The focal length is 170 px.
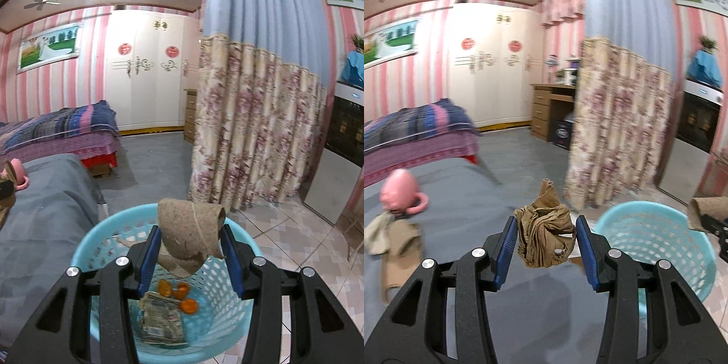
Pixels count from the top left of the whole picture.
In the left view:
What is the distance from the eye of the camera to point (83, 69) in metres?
2.185

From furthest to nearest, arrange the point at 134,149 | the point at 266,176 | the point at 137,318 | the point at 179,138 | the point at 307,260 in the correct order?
the point at 179,138 > the point at 134,149 > the point at 266,176 > the point at 307,260 > the point at 137,318

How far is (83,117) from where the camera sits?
1.116m

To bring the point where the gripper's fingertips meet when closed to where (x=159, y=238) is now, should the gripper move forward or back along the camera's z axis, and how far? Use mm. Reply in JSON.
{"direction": "back", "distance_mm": 24}

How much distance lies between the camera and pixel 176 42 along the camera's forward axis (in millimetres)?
2114

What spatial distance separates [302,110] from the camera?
758mm

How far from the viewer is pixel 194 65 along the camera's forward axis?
2.419 meters

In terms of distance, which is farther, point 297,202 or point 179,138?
point 179,138

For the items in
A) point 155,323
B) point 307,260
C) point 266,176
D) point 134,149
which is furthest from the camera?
point 134,149

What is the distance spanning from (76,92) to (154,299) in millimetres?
3299

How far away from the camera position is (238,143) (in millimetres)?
781

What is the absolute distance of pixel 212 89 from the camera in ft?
2.042

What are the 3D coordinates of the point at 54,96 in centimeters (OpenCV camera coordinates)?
(-230.5, -152.5, 216.4)

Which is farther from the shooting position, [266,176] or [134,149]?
[134,149]

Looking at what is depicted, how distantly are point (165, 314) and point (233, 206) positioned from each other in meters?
0.798

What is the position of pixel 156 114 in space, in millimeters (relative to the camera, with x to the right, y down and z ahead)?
(-429, -1086, 2622)

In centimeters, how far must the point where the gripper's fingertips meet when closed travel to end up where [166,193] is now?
111.6

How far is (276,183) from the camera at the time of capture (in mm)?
1003

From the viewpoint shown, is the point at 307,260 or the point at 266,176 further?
the point at 266,176

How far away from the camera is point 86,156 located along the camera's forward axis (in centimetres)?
116.5

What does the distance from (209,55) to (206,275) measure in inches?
30.98

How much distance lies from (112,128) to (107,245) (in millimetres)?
1106

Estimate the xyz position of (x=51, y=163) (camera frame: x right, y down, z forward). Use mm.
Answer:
(-414, -60, 430)

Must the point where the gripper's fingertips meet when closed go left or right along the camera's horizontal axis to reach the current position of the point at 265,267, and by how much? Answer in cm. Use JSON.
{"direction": "right", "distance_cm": 3.1}

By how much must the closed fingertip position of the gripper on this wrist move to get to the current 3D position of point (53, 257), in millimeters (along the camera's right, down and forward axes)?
(-196, 70, 52)

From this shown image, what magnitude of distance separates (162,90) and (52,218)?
2688 millimetres

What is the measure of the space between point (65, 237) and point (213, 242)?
250mm
